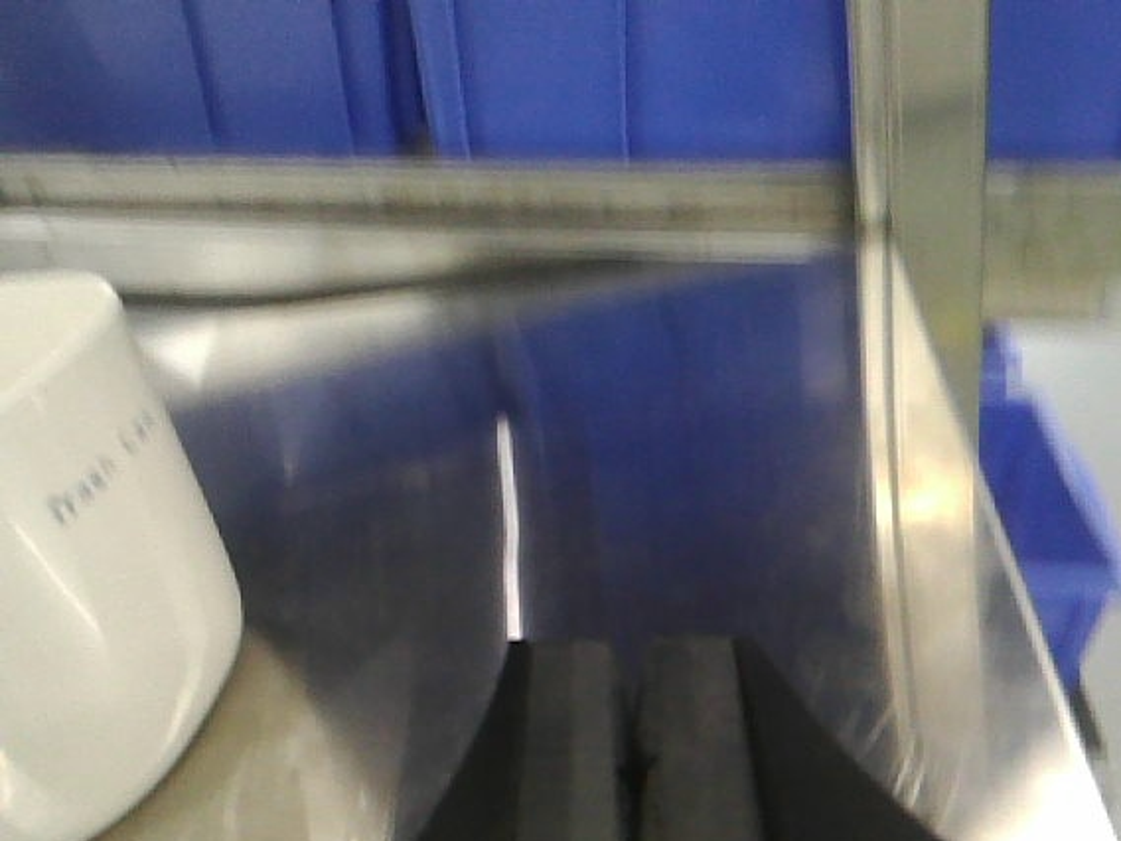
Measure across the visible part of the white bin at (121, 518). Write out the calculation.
Actual size ≈ 12.8 cm
Endpoints: (121, 305), (121, 816)
Size in pixels = 816 - 305 = 511 px
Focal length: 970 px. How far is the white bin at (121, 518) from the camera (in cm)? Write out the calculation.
Depth = focal length · actual size / size in pixels = 970 · 12.8 / 511 = 24.3 cm
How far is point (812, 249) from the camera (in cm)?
50.6
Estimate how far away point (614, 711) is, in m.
0.10
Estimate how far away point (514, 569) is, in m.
0.32
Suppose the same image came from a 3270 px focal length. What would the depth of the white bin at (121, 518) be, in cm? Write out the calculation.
Depth = focal length · actual size / size in pixels = 3270 · 12.8 / 511 = 81.9 cm
